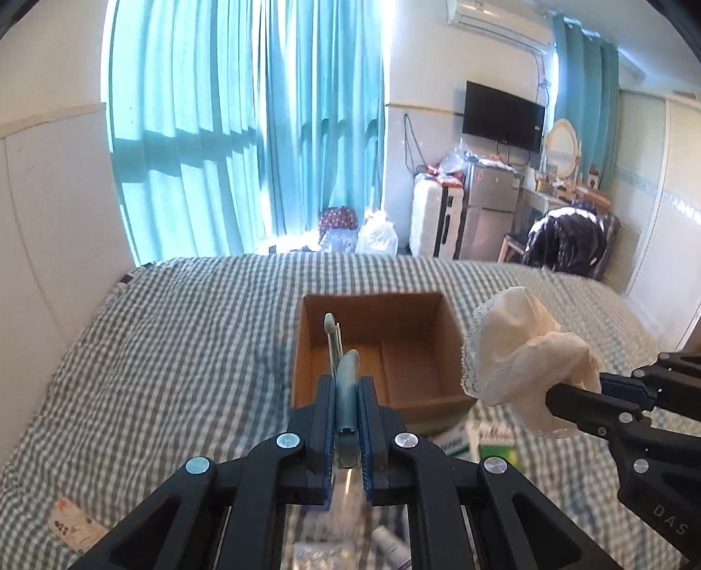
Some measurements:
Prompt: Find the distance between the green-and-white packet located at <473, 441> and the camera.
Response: 0.255 metres

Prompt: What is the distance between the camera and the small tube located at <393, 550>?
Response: 0.217 metres

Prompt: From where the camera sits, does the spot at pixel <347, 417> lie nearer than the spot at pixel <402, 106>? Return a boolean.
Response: True

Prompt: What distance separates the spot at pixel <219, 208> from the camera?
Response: 1.337 metres

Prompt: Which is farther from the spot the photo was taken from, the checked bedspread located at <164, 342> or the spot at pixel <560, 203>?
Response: The spot at pixel <560, 203>

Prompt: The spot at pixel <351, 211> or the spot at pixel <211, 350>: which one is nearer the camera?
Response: The spot at pixel <211, 350>

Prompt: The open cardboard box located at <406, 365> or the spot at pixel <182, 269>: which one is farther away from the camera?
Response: The spot at pixel <182, 269>

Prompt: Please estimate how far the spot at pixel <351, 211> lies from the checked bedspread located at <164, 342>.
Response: 2.007 metres

